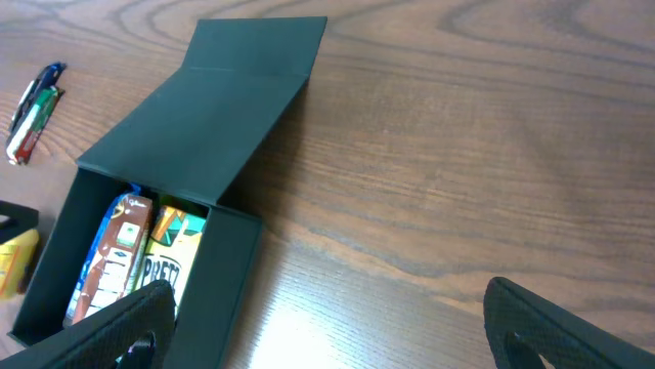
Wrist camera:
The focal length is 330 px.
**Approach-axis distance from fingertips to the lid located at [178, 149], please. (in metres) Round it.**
Roughly 0.24 metres ahead of the tips.

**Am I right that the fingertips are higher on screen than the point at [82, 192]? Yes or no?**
No.

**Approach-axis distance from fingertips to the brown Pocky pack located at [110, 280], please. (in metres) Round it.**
Roughly 0.17 metres ahead of the tips.

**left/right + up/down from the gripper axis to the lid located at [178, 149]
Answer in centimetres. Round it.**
You'd move 15 centimetres to the left and 4 centimetres down.

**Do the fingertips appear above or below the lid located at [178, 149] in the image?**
The fingertips appear below the lid located at [178, 149] in the image.

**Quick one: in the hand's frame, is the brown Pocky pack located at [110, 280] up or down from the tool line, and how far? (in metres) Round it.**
It's 0.14 metres down in the gripper's frame.

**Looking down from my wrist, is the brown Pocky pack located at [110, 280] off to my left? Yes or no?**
yes

